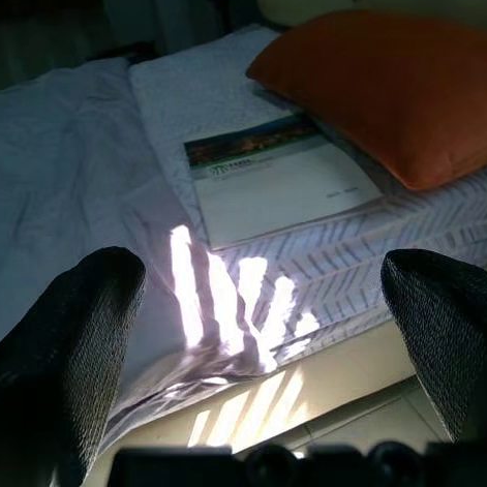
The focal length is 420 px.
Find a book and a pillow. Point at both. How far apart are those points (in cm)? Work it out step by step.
Book: at (271, 177), depth ≈ 54.8 cm
Pillow: at (438, 98), depth ≈ 43.0 cm
Gap in the image plane ≈ 17.5 cm
Depth gap = 54.8 - 43.0 = 11.8 cm
Distance = √(gap in the image plane² + depth gap²) = √(17.5² + 11.8²) = 21.1 cm
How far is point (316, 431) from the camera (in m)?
0.773
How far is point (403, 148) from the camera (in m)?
0.424
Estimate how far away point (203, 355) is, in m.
0.391
